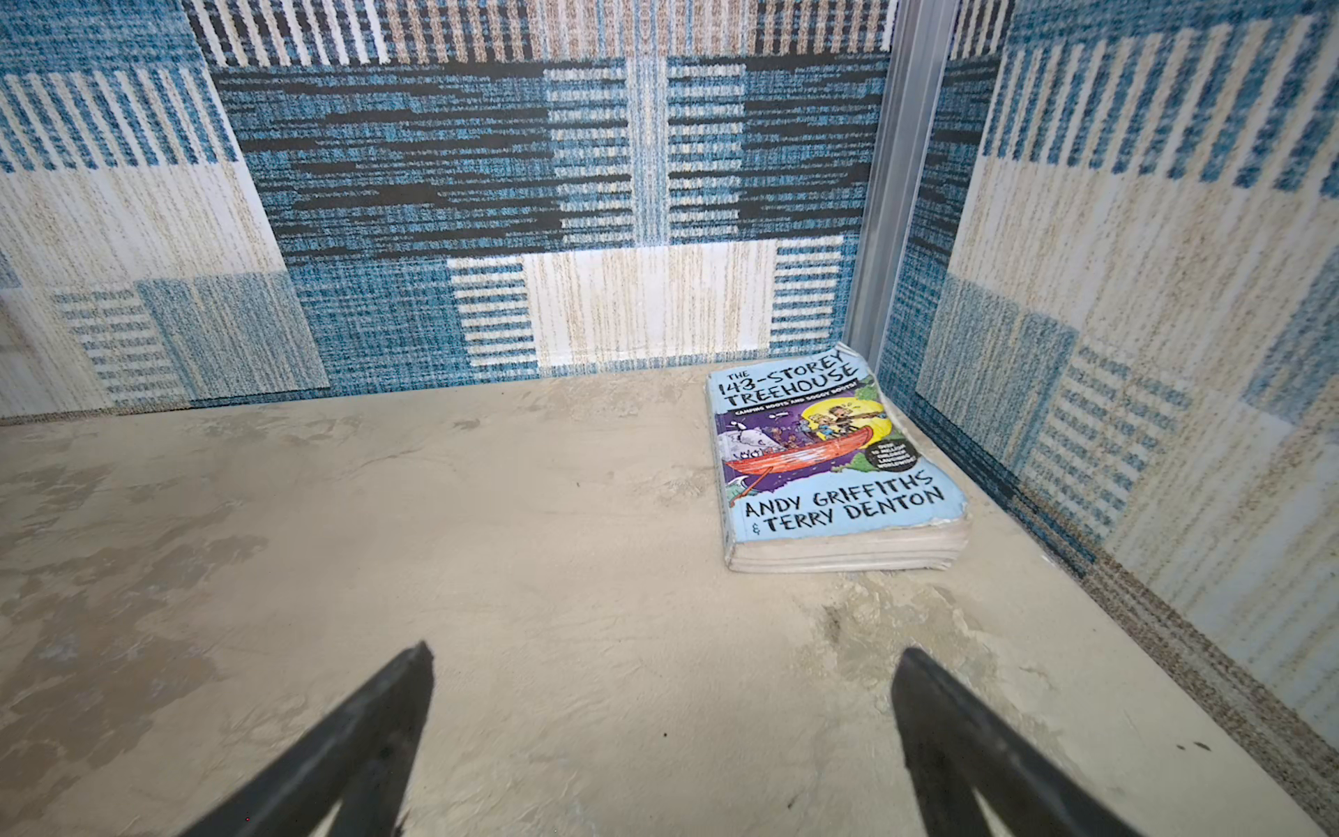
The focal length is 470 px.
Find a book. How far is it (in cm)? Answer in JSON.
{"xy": [834, 498], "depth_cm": 28.0}
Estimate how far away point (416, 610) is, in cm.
25.4
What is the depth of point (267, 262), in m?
0.427
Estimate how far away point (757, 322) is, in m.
0.516
